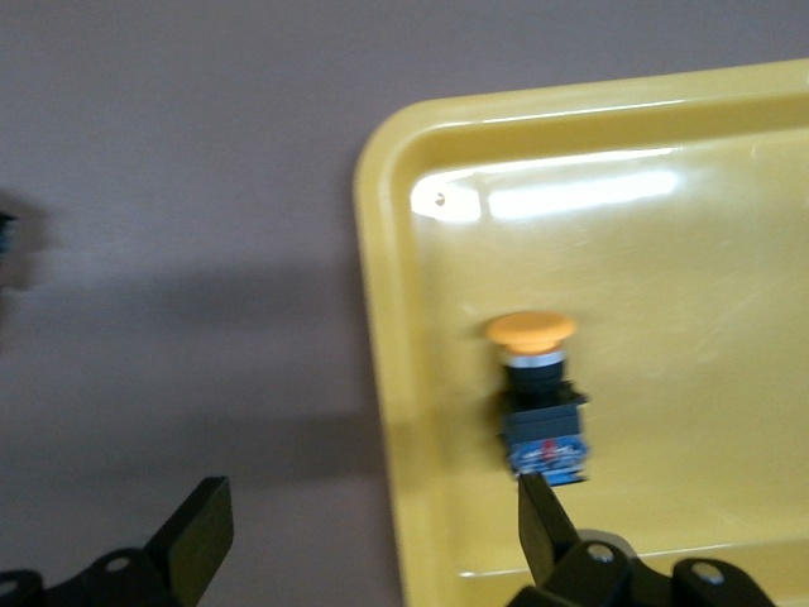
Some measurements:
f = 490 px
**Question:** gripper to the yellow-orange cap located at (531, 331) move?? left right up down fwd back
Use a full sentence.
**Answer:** Using the gripper's own axes, the move from the fingertips to the yellow-orange cap located at (531, 331) is 6.7 centimetres to the right, 4.1 centimetres up and 6.0 centimetres forward.

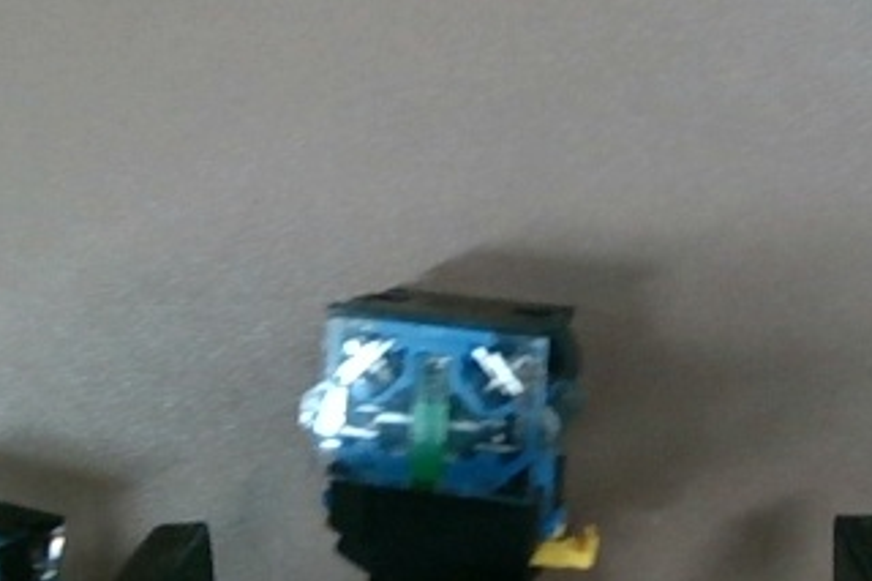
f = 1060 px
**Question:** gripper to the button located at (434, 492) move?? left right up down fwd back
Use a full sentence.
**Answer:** Using the gripper's own axes, the move from the fingertips to the button located at (434, 492) is 1.2 centimetres to the left, 1.4 centimetres up and 1.4 centimetres back.

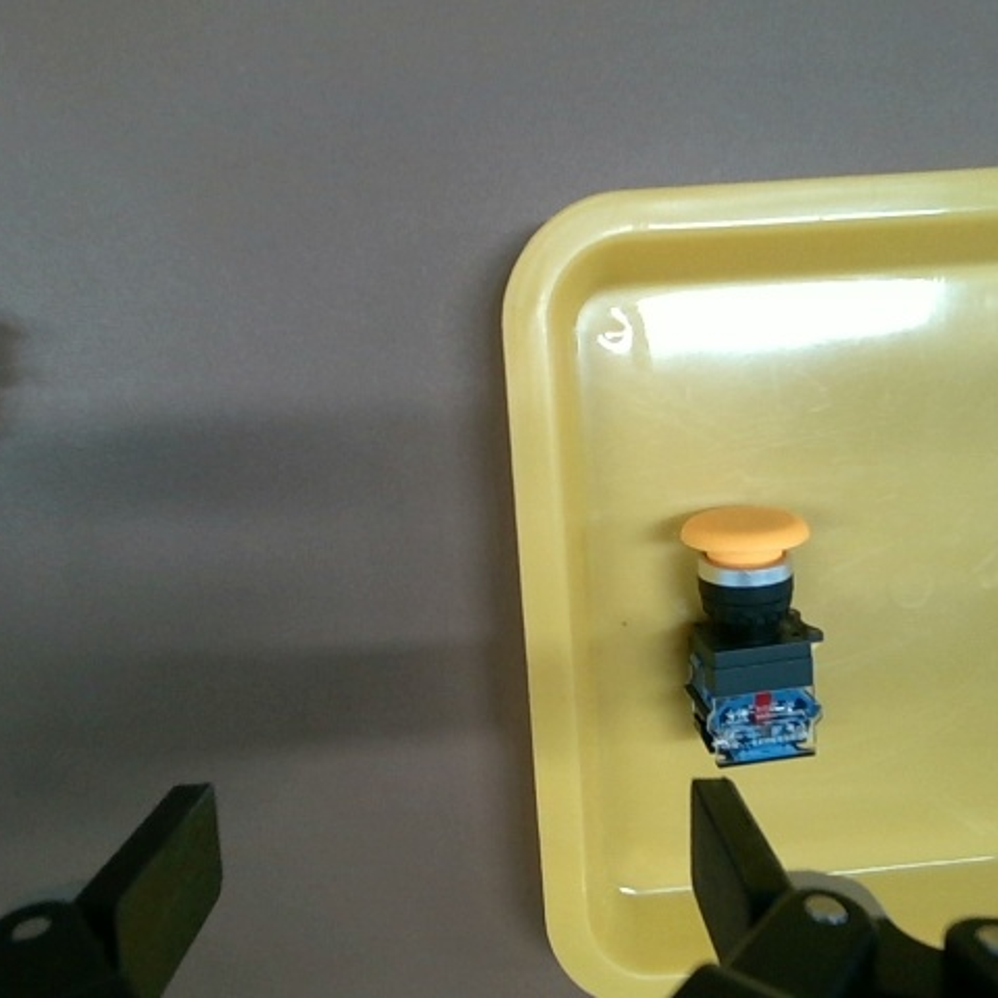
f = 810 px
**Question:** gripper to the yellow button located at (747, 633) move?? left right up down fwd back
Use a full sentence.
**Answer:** Using the gripper's own axes, the move from the fingertips to the yellow button located at (747, 633) is 8.7 centimetres to the right, 0.8 centimetres up and 9.0 centimetres forward.

